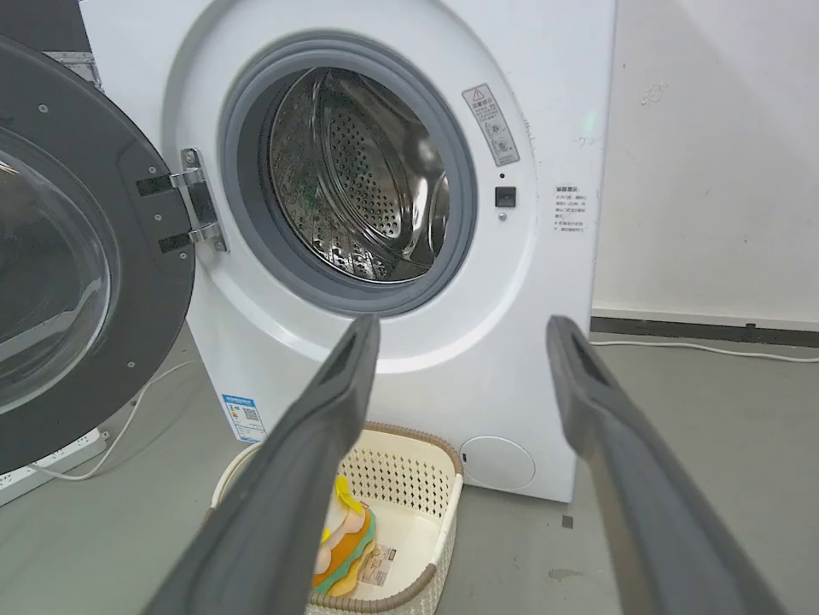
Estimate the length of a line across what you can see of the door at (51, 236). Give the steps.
Physical span ≈ 44.1 cm
Edges: (51, 56), (51, 452)
Apparent span = 452 − 56 = 396 px
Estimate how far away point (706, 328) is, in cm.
98.5
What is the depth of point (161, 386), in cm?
101.5
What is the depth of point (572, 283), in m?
0.454
